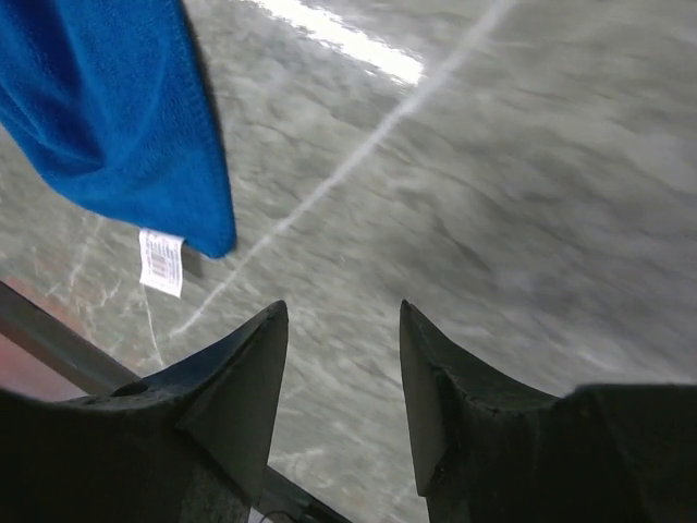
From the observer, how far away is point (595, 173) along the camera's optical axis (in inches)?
4.63

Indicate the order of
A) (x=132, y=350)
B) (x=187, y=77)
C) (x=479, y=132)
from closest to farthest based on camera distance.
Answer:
1. (x=479, y=132)
2. (x=187, y=77)
3. (x=132, y=350)

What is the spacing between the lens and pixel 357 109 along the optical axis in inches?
5.43

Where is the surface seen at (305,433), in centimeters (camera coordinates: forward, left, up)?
(29.2, 3.5, -11.9)

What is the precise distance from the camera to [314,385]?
0.817 feet

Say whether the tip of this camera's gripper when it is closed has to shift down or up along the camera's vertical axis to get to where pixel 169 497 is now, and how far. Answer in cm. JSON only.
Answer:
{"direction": "down", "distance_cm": 1.8}

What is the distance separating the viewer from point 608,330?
14.4 centimetres

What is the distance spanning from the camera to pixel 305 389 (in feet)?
0.844

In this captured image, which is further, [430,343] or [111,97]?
[111,97]

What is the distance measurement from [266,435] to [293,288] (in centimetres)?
9.6

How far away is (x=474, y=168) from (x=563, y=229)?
0.033 m

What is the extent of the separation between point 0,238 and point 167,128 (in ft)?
0.866

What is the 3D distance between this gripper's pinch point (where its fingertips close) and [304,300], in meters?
0.061

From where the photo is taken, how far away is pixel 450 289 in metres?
0.164

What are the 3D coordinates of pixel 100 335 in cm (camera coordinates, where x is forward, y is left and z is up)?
(35.9, 21.7, -6.4)

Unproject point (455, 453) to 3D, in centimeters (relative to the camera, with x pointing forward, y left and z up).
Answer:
(6.3, -1.5, -2.9)

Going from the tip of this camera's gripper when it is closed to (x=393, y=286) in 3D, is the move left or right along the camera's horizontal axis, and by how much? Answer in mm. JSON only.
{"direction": "right", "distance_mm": 20}

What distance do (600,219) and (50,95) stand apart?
0.220m

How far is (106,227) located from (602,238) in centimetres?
25.5

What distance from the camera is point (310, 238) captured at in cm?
18.1

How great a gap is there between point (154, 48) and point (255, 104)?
0.142 feet

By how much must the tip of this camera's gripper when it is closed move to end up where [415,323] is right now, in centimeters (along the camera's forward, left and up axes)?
(-2.8, -2.2, 0.0)

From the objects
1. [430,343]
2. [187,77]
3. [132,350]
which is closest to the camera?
[430,343]

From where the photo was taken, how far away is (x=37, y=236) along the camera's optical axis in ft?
0.993

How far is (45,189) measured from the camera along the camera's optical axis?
259mm

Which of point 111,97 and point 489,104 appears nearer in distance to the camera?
point 489,104

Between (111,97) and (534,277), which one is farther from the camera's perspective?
(111,97)
